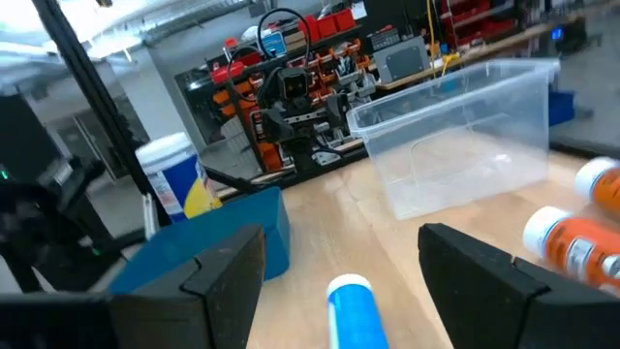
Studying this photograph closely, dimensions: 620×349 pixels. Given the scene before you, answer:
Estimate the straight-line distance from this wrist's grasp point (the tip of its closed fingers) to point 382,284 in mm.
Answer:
271

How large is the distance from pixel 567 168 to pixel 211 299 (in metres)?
0.522

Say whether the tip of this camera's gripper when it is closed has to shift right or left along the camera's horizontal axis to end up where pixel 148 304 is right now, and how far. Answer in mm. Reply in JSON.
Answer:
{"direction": "left", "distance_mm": 33}

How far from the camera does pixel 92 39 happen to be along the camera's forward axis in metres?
4.097

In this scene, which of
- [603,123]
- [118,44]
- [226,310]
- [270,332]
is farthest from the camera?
[118,44]

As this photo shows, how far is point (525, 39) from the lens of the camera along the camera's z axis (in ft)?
7.459

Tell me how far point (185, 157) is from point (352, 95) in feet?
6.035

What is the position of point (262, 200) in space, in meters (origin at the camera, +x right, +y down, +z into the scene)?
(-0.093, 0.042, 0.580)

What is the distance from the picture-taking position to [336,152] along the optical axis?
2.546 ft

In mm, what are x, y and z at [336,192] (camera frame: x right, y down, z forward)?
(50, 30, 632)

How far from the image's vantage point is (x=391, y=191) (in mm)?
455

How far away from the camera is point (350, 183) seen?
65.1 centimetres

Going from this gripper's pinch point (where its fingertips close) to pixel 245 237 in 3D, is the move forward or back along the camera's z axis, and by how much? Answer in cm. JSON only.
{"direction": "back", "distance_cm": 2.2}

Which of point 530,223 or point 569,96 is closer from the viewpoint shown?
point 530,223

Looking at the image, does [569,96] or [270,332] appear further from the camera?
[569,96]

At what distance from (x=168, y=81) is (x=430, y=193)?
16.070 ft

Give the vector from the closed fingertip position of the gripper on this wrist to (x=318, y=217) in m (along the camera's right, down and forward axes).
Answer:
(0.001, 0.053, 0.447)

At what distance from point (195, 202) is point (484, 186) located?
20.72 inches

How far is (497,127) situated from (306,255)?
30.8 centimetres

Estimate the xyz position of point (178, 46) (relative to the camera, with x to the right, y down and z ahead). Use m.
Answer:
(-1.900, -1.871, 4.420)

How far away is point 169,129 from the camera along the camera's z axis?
4.736m

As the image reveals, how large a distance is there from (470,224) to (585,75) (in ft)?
12.841

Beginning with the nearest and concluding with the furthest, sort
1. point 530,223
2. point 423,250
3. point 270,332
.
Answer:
point 423,250 → point 530,223 → point 270,332

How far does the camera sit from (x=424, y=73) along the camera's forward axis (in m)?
2.284

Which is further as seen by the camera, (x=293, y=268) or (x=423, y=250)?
(x=293, y=268)

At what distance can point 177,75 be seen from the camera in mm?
4529

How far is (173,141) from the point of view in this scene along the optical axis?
629 mm
